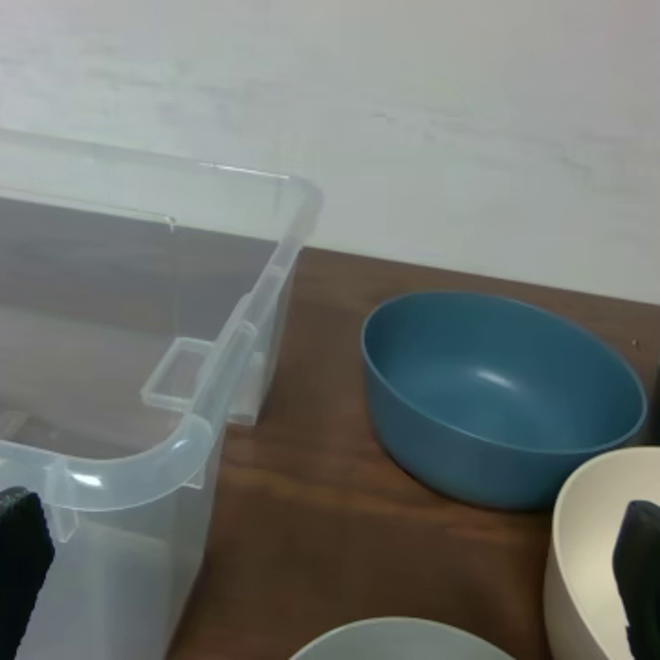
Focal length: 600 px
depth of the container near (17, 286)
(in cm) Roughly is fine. I'd say 44 cm.
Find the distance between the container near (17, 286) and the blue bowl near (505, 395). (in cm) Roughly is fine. About 36 cm, straight-line.
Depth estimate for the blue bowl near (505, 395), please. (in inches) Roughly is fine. Roughly 16 in from the viewpoint.
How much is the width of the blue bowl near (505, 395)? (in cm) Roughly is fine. 15 cm, roughly.
